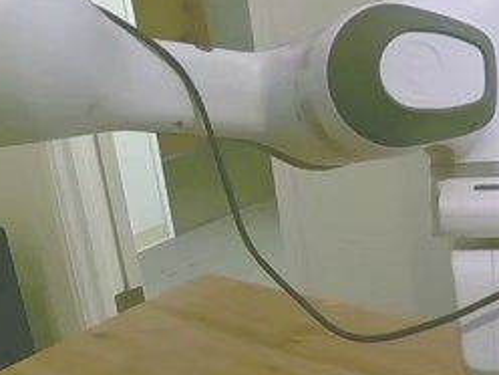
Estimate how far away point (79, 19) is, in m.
0.404
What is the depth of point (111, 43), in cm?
45.6
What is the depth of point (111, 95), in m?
0.462
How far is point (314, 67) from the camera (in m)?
0.474
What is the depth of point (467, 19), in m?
0.488
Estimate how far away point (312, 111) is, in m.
0.486
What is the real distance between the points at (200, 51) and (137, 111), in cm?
6.5
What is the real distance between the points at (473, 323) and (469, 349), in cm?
1.5
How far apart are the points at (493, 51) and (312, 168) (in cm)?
17.0
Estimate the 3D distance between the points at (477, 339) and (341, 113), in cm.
14.9
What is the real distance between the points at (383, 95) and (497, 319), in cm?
14.0
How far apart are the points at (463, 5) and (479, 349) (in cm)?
20.9
